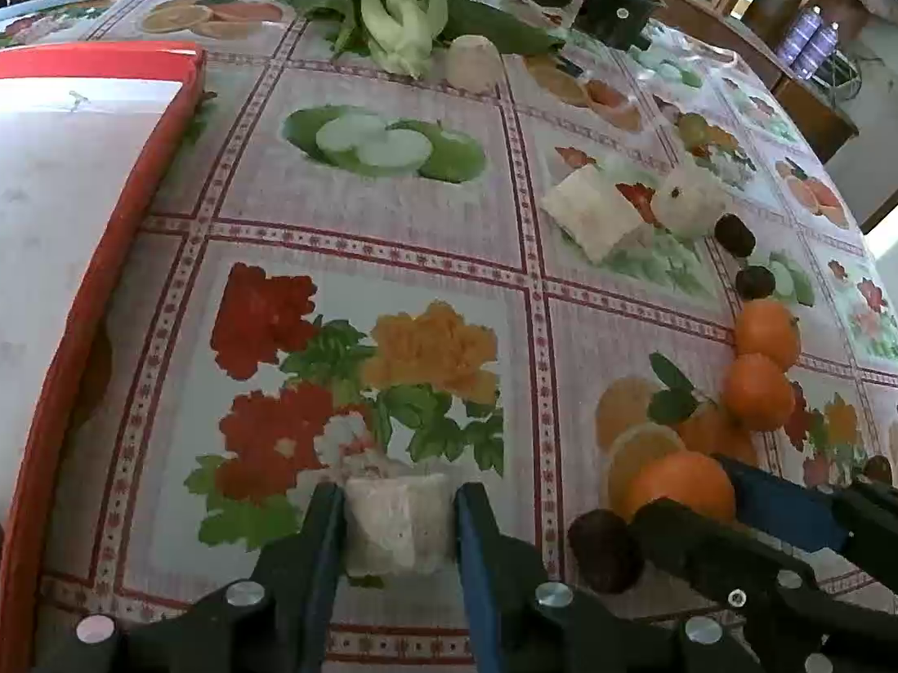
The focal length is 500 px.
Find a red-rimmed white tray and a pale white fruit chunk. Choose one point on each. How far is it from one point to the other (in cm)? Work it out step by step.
Red-rimmed white tray: pixel (85, 325), depth ≈ 11.2 cm
Pale white fruit chunk: pixel (397, 521), depth ≈ 10.8 cm
Difference in the image plane ≈ 9.2 cm
Depth difference = 11.2 - 10.8 = 0.4 cm
Total distance = √(difference in the image plane² + depth difference²) = √(9.2² + 0.4²) = 9.2 cm
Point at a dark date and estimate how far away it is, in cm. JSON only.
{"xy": [605, 550], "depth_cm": 12.6}
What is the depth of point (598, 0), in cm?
31.8
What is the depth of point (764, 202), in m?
0.276
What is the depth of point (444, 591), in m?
0.123
